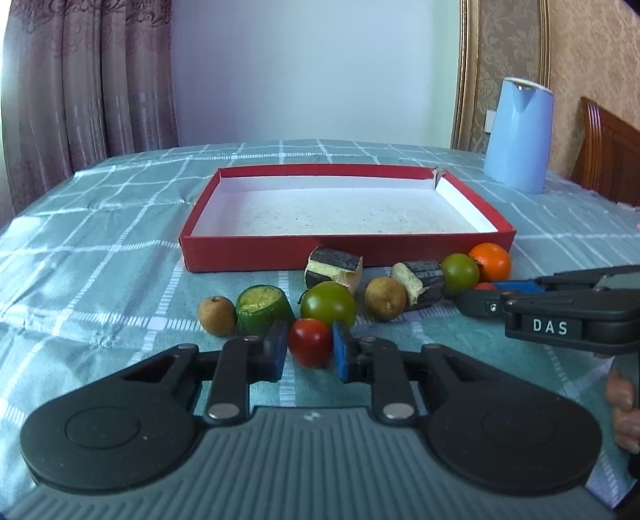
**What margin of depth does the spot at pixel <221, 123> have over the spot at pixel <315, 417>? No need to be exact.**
1149 mm

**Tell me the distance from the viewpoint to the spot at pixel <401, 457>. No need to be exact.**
46 mm

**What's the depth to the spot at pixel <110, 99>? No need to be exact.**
780 mm

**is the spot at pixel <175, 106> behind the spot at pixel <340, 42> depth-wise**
yes

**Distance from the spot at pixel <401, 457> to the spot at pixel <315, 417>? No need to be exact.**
22 mm

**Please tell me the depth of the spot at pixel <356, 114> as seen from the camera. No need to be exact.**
1115 mm

